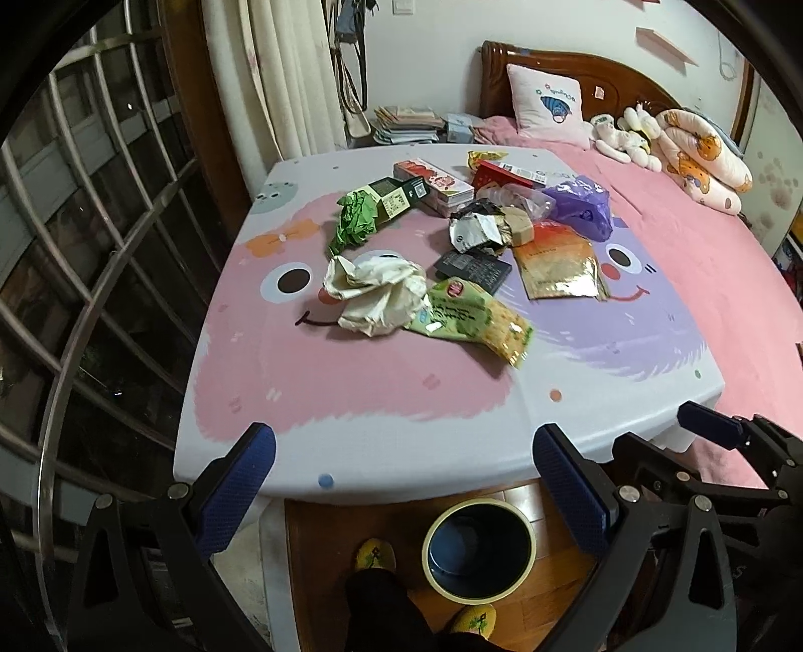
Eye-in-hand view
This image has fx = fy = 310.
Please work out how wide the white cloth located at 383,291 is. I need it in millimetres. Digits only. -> 87
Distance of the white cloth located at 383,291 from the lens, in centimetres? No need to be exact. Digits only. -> 29
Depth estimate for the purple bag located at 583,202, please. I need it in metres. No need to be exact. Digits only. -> 0.37
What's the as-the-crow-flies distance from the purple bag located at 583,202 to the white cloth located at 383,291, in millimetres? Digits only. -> 335
